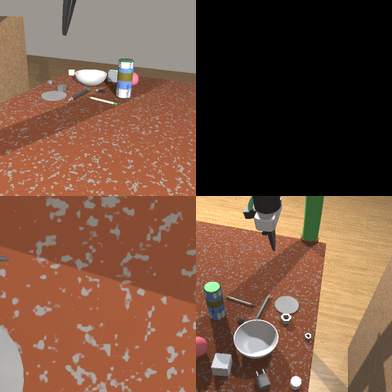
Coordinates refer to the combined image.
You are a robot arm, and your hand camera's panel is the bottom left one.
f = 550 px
1. How far does point x=193, y=270 lie from the point of view of this shot?
Roughly 32.8 cm.
2. For this image, determine the depth of point x=23, y=261.
I'd estimate 31.1 cm.
3. Depth reading at point x=47, y=299?
About 31.9 cm from the camera.
